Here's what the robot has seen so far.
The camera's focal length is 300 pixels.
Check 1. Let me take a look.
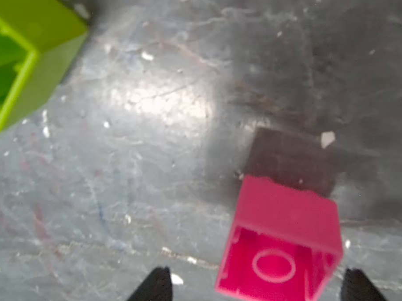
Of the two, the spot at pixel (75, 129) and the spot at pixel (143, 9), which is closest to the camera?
The spot at pixel (143, 9)

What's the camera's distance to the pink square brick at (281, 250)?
9.4 cm

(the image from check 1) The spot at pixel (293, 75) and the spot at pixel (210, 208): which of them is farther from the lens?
The spot at pixel (210, 208)

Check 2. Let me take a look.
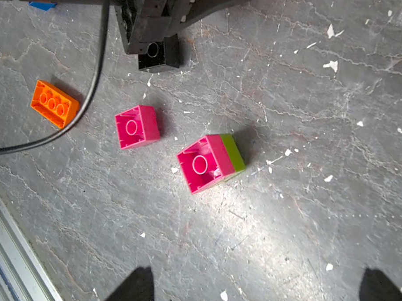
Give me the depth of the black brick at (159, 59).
27.4 cm

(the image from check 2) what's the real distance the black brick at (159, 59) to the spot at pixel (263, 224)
16.2 cm

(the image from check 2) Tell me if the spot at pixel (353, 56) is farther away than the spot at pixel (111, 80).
No

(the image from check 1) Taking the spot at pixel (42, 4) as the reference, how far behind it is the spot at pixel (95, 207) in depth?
5.2 cm

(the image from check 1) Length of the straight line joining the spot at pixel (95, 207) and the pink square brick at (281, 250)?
7.9 cm

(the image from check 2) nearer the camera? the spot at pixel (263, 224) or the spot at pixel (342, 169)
The spot at pixel (342, 169)

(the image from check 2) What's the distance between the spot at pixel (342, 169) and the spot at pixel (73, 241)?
30.4 cm

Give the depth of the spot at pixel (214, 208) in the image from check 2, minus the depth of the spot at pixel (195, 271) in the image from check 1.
13.2 cm

